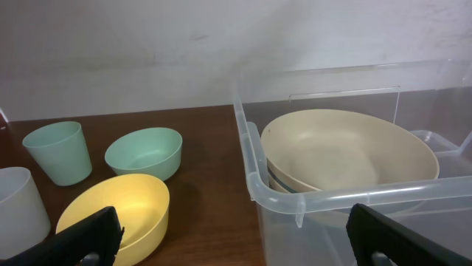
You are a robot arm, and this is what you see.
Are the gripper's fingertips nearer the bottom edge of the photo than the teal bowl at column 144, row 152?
Yep.
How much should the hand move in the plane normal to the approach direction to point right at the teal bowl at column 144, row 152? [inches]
It's 6.4 in left and 5.7 in down.
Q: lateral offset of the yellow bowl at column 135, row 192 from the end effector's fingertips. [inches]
My estimate is 5.3 in left.
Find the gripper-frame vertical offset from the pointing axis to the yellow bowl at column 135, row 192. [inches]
You'd move 5.4 in down.
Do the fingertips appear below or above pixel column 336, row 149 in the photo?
In the photo, the fingertips are below pixel column 336, row 149.
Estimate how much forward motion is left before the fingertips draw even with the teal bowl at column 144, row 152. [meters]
The teal bowl at column 144, row 152 is 0.296 m ahead.
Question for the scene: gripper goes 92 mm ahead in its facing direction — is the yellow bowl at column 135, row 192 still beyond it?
Yep
